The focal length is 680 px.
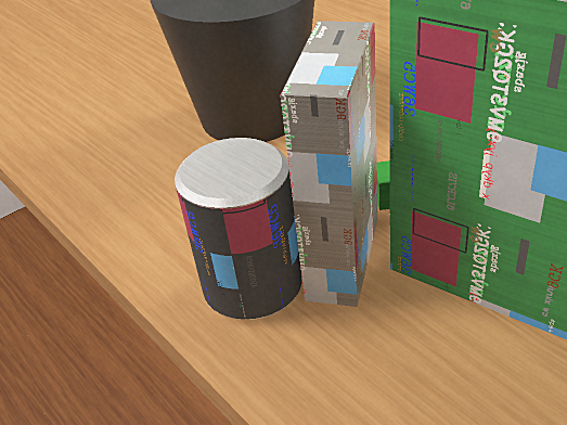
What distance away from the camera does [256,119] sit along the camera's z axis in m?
0.634

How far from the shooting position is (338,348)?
45.4 cm

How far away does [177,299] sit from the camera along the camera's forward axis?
50.5 centimetres

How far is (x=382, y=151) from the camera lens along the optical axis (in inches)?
24.63

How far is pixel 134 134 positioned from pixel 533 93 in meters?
0.438

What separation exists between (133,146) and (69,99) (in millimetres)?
138

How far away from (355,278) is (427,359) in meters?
0.072

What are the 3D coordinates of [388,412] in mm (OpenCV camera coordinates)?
(64, 123, 412)

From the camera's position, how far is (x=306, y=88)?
0.385m

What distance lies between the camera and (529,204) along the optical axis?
1.295ft

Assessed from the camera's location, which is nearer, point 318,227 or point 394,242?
point 318,227

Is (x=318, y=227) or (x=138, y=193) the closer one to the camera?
(x=318, y=227)

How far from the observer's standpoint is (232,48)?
574 mm

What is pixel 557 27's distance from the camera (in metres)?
0.325

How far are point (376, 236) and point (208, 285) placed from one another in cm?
14.5

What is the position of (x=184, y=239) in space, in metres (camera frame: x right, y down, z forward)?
(-0.080, 0.022, 0.558)
